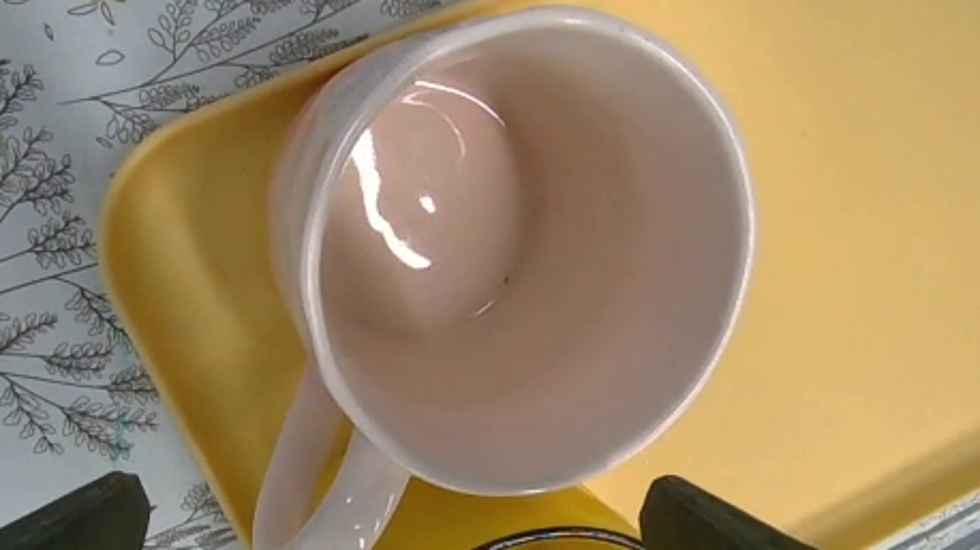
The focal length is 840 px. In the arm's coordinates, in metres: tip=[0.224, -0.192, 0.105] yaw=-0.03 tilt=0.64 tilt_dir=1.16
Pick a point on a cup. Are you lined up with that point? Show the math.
Cup: at (514, 208)
Spot straight below the gripper: (371, 460)
Error right in the image ≈ 0.058 m
Error up in the image ≈ 0.042 m
Image right, in the arm's axes = (cos(yaw), sin(yaw)) = (cos(-0.03), sin(-0.03)) = (1.000, -0.030)
Image up, in the arm's axes = (-sin(yaw), cos(yaw)) = (0.030, 1.000)
Move = error right × image right + error up × image up = 0.058 × (1.000, -0.030) + 0.042 × (0.030, 1.000) = (0.059, 0.040) m
Target = tip + move = (0.224, -0.192) + (0.059, 0.040) = (0.283, -0.152) m
Length of the move = √(0.059² + 0.040²) = 0.071 m
Lined up (within 0.02 m)? 0.071 ≥ 0.02, so no
